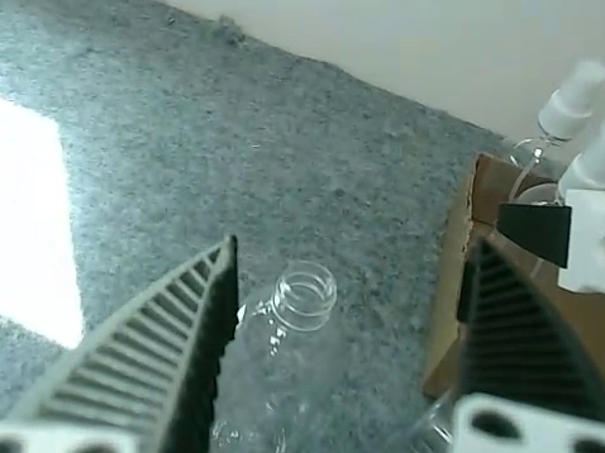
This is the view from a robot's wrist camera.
- required jaw opening for the white cap at [567, 110]: 2.0 centimeters
- camera-to-white cap at [567, 110] distance: 30.0 centimeters
- length (the white cap at [567, 110]): 4.3 centimeters
